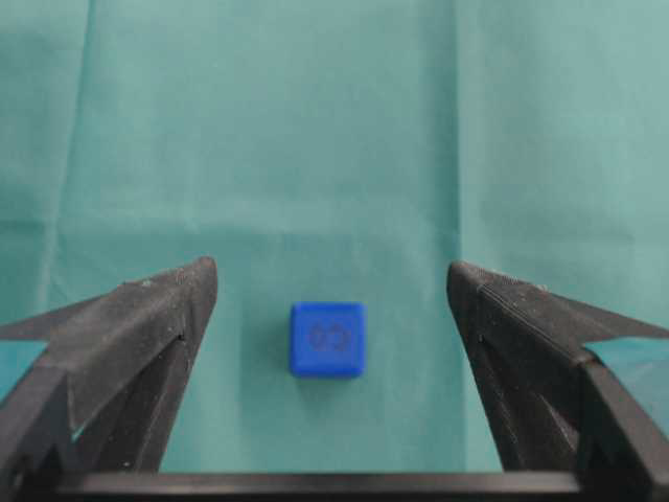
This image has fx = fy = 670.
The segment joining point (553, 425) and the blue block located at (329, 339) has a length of 0.225 m.
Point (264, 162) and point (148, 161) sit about 0.071 m from each other.
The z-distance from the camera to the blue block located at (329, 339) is 0.348 m.
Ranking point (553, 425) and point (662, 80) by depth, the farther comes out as point (662, 80).
